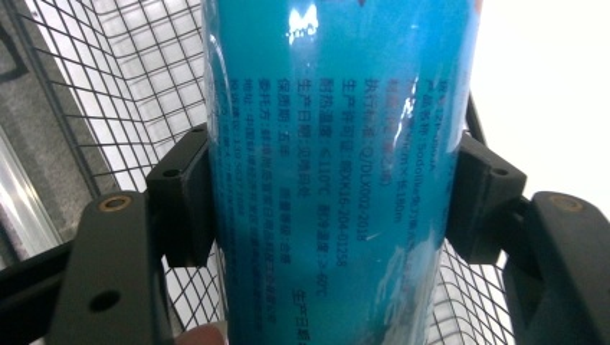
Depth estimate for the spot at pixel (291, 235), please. ~2.8 in
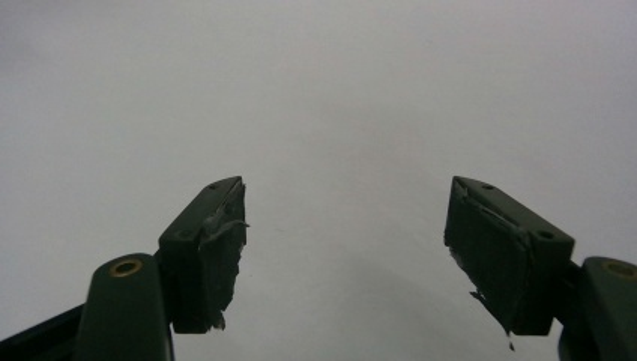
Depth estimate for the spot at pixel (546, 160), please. ~6.7 in
